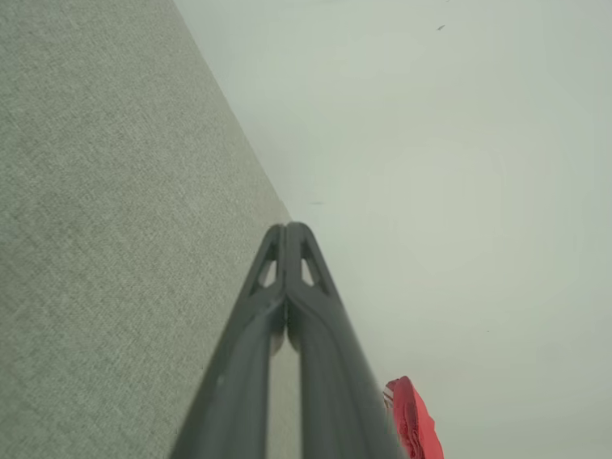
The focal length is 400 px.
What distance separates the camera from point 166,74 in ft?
0.977

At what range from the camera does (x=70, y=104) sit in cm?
18.4

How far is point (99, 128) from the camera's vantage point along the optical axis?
0.199m

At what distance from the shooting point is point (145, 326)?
18.9 cm

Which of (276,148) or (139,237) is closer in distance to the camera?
(139,237)

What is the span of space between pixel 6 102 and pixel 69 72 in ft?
0.157

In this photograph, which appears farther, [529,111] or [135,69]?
[529,111]

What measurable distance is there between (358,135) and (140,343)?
1.586 feet

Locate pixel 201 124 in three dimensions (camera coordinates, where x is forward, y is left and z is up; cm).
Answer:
(33.4, 8.9, 9.1)

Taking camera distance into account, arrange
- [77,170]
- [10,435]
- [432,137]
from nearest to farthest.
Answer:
[10,435]
[77,170]
[432,137]

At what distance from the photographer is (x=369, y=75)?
55.0cm

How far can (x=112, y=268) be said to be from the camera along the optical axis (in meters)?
0.180

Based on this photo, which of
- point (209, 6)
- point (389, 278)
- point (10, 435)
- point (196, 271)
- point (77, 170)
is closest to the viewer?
point (10, 435)

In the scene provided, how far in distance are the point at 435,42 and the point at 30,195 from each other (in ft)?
1.729

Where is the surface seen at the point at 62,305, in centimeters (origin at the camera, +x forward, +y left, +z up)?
(15.1, 9.8, -3.1)

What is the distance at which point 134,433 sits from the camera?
168 mm

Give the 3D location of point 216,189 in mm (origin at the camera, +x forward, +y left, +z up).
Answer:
(312, 71, 32)

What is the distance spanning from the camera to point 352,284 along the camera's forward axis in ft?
2.439

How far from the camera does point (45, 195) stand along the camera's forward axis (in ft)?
0.514

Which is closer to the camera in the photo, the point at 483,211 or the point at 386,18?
the point at 386,18

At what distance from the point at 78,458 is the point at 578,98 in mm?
681

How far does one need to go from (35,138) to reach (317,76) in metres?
0.449

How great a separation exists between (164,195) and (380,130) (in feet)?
1.396
